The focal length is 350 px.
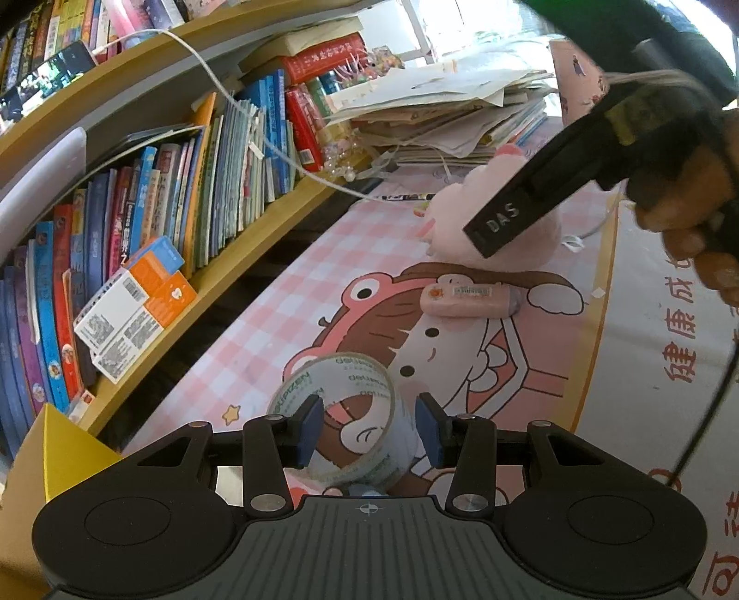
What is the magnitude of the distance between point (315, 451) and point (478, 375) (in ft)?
0.388

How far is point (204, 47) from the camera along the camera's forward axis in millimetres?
321

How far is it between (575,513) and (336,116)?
417 mm

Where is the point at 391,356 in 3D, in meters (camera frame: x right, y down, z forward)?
(0.015, 0.027, 0.252)

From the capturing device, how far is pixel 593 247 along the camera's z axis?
250 mm

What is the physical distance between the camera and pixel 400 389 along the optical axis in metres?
0.229

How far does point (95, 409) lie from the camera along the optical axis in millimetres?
283

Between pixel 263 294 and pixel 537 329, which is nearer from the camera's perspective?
pixel 537 329

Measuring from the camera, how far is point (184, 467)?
6.7cm

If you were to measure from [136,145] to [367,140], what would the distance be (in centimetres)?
33.1

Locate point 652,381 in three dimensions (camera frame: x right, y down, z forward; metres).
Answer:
(0.173, 0.039, 0.157)

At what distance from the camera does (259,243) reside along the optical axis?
394 mm

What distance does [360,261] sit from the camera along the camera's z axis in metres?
0.354

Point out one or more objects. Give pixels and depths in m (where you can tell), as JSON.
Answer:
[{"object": "plush", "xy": [445, 221], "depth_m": 0.231}, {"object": "clear tape roll", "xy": [332, 405]}]

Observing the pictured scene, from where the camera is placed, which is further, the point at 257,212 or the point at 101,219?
the point at 257,212

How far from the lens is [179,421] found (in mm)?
281

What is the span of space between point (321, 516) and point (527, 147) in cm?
52.3

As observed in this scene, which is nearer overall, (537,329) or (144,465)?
(144,465)
